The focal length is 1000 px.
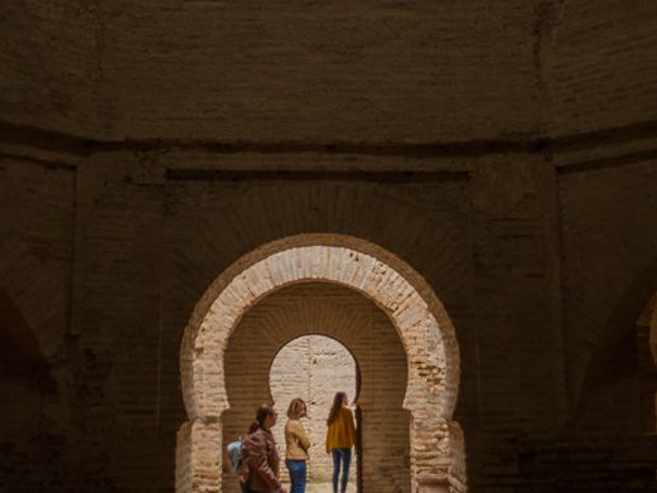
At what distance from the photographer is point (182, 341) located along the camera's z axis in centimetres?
824

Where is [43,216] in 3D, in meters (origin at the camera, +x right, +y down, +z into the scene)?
(-2.30, -0.25, 8.06)

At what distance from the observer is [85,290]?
8134 millimetres

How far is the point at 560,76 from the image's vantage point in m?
8.30

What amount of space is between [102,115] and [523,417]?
4269mm

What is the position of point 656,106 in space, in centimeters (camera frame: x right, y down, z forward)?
(257, -110, 776)

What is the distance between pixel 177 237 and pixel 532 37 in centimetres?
348

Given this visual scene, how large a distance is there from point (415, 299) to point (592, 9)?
486cm

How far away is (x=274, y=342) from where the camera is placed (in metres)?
15.2

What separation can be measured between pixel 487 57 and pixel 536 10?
0.58 metres

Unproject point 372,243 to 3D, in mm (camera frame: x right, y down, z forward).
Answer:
(377, -30, 8542)

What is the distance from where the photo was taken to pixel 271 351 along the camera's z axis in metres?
15.2

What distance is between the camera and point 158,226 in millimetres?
8310

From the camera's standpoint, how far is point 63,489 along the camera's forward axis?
805 centimetres

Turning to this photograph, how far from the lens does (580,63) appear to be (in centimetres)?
821

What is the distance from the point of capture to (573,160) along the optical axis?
27.0ft

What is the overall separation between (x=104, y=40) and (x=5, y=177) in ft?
4.72

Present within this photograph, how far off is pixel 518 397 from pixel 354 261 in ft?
15.1
